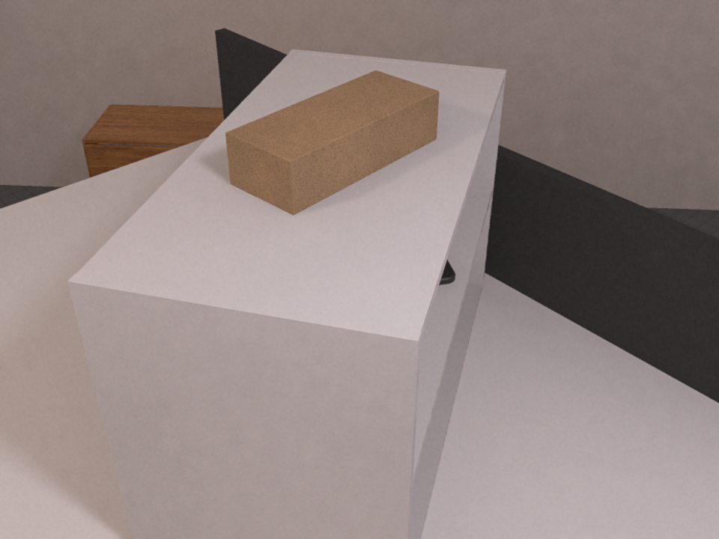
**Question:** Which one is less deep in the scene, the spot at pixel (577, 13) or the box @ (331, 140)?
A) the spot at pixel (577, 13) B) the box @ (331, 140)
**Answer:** B

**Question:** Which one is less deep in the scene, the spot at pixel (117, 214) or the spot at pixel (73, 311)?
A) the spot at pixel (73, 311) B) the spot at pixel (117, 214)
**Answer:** A

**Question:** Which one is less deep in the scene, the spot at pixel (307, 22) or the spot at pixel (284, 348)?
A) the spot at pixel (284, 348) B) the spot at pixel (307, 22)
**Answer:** A

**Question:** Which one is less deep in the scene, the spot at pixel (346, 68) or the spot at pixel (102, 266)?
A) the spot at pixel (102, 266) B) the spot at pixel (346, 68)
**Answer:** A

